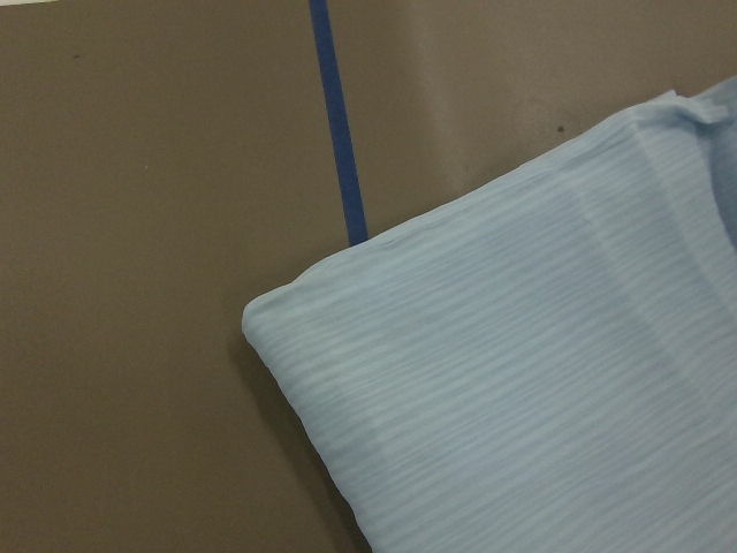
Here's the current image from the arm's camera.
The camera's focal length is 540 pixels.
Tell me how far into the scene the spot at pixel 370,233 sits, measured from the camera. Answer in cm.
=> 27.1 cm, roughly.
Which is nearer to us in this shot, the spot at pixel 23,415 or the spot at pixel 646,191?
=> The spot at pixel 23,415 is closer.
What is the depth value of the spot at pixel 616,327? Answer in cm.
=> Roughly 26.4 cm.
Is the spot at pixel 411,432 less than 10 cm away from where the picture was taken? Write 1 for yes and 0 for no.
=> 0
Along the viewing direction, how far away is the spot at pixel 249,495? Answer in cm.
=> 23.3 cm or so.
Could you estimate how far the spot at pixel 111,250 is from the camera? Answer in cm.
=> Roughly 26.0 cm.
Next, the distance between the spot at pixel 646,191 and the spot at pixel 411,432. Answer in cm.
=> Just about 18.0 cm.
